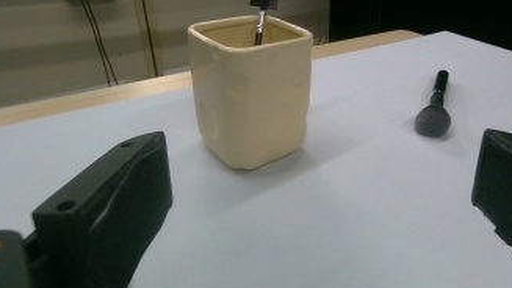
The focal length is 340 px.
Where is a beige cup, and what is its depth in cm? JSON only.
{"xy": [252, 79], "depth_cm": 24.0}
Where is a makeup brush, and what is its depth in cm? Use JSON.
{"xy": [263, 0], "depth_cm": 30.5}
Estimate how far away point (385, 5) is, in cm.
147.9
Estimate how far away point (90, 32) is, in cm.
126.1
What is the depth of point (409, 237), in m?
0.23
